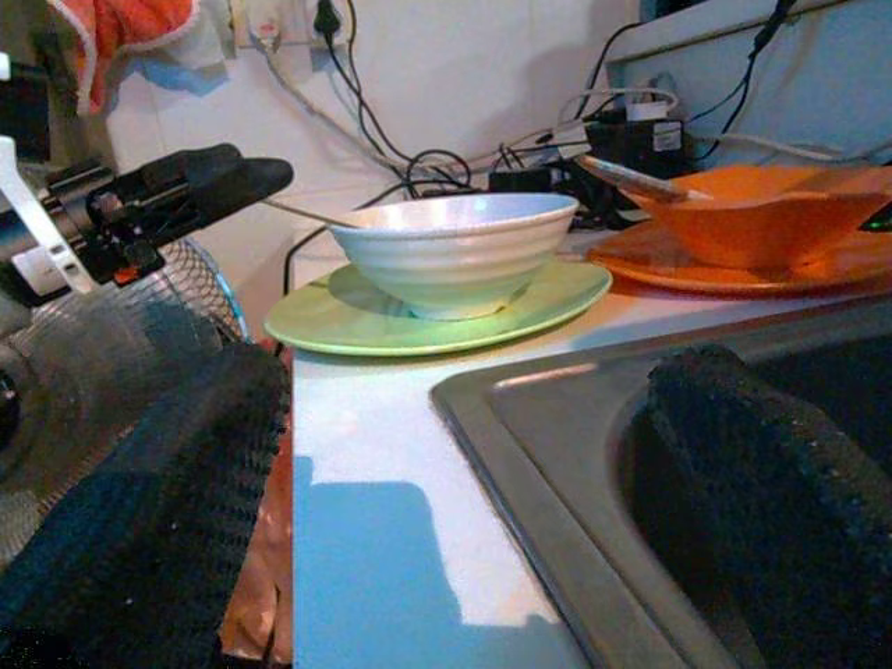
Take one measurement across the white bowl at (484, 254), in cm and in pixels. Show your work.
Physical size ~ 11.9 cm
Edges: (359, 269), (558, 246)
Size in pixels = sqrt((558 - 359)**2 + (269 - 246)**2) = 200 px
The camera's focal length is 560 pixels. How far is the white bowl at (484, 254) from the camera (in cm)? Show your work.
Depth = focal length * physical size / size in pixels = 560 * 11.9 / 200 = 33.3 cm
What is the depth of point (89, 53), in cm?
66.2
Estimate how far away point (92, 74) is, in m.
0.682
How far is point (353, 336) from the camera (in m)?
0.339
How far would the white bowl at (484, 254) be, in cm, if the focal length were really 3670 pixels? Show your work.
Depth = focal length * physical size / size in pixels = 3670 * 11.9 / 200 = 218.4 cm
